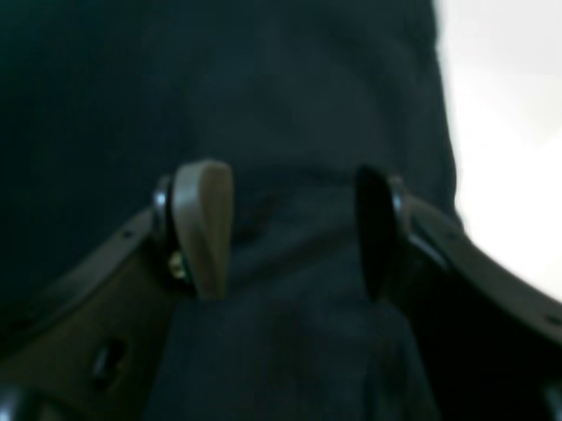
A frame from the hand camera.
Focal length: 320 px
the point at (70,55) or the point at (315,102) in front: the point at (70,55)
the point at (538,27) z-depth: 28 cm
the point at (354,156) depth: 22 cm
the point at (138,274) camera distance: 8 cm
line length the point at (354,156) to the point at (315,102): 4 cm
closer one (the point at (166,127), the point at (552,36)): the point at (166,127)
